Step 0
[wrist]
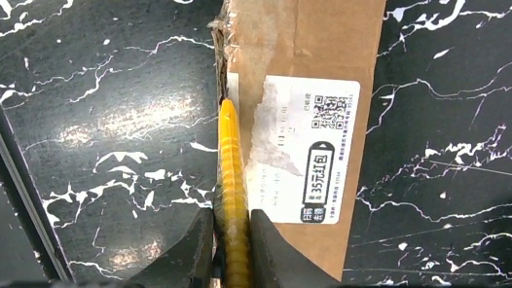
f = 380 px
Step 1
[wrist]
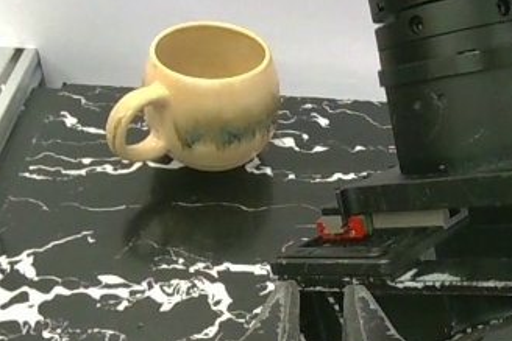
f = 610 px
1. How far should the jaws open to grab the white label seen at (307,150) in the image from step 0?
about 0.05 m
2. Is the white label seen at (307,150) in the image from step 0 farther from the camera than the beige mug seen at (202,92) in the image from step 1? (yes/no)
no
